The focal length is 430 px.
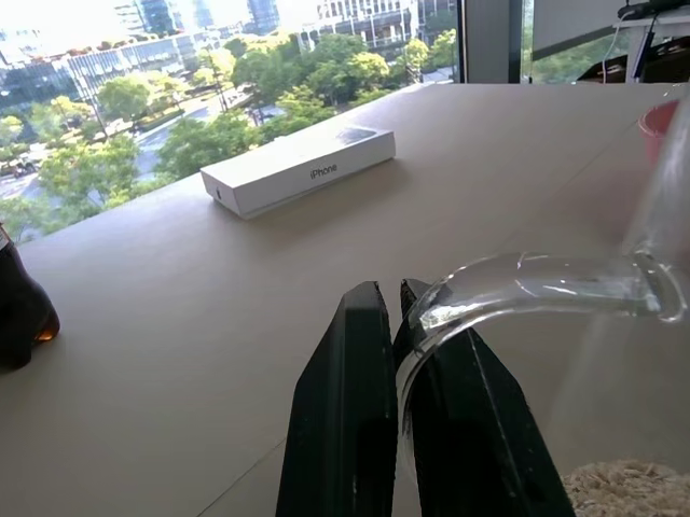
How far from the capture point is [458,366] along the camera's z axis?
6.8 centimetres

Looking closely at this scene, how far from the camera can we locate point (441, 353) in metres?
0.07

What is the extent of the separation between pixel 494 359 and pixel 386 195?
299mm

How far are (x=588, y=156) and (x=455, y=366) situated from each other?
349 millimetres

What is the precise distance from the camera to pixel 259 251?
316 millimetres

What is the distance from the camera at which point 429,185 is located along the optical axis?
36.1 centimetres

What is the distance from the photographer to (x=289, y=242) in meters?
0.32

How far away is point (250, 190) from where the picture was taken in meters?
0.37

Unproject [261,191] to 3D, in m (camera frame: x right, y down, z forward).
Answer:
(-0.081, -0.060, 0.372)

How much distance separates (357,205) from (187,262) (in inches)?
5.53

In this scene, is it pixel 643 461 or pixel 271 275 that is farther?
pixel 271 275

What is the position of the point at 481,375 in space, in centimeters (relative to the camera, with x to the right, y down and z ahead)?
(1.9, 1.8, 6.6)

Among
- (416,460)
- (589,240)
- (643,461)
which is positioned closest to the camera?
(416,460)

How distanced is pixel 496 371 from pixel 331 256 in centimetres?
22.4

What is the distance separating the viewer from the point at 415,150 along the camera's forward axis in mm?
445

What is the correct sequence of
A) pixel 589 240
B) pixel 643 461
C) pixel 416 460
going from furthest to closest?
pixel 589 240
pixel 643 461
pixel 416 460

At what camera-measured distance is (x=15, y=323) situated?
0.23 m

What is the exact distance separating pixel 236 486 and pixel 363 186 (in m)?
0.28

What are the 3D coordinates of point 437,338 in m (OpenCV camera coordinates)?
(0.014, 0.013, 0.073)

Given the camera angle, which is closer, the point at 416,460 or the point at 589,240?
the point at 416,460

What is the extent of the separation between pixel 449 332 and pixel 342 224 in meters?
0.26

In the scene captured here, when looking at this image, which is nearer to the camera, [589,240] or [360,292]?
[360,292]

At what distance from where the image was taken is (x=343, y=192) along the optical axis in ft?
1.25
